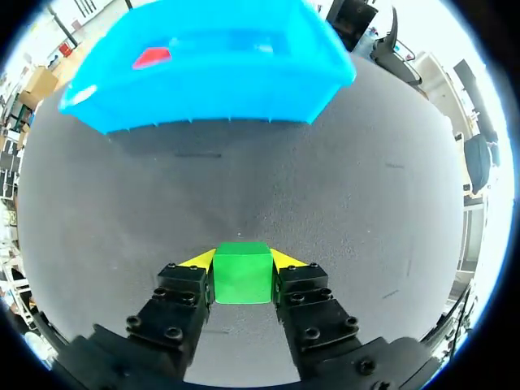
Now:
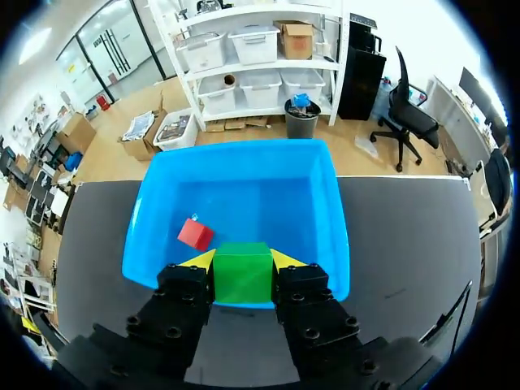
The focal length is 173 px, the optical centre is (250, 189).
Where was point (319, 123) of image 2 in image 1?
hidden
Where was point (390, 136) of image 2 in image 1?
hidden
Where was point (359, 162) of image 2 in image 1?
hidden
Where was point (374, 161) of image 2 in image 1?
hidden
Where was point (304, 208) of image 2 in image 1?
[278, 48]
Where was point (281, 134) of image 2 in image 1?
hidden
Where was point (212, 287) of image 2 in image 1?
on the gripper
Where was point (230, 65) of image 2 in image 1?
out of view
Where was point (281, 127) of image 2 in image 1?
hidden
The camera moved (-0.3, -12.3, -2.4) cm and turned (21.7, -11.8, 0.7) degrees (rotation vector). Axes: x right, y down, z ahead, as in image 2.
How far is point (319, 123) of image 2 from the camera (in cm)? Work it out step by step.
Match in image 1: hidden, so can't triangulate
Depth by eye ≈ 128.2 cm
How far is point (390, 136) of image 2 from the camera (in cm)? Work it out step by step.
Match in image 1: hidden, so can't triangulate
Depth by eye ≈ 105.7 cm
